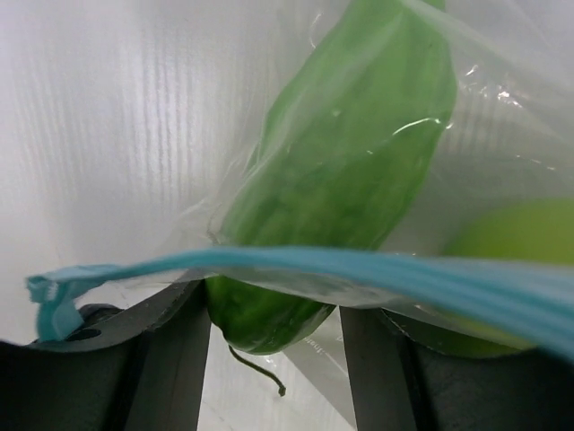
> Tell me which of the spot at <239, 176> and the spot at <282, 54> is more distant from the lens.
Looks like the spot at <239, 176>.
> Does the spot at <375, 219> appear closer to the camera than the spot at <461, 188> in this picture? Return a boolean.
true
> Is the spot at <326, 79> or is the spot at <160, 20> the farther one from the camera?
The spot at <160, 20> is the more distant one.
